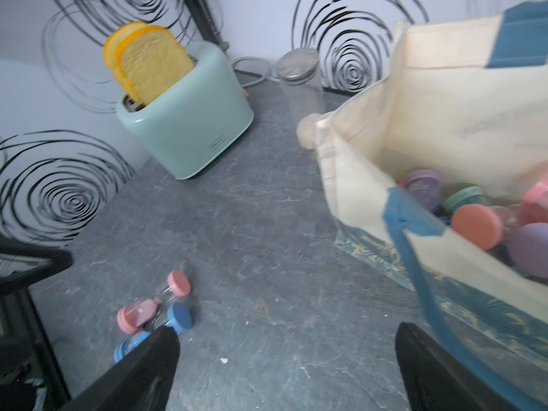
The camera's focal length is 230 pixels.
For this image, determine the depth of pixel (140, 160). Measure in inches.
around 26.6 inches
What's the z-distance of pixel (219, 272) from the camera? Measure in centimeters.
around 39.7 centimeters
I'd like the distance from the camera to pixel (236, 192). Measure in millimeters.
around 470 millimeters
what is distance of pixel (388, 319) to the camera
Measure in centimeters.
around 28.6 centimeters
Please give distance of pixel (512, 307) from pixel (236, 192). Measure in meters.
around 0.414 meters
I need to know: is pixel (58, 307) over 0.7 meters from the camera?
no
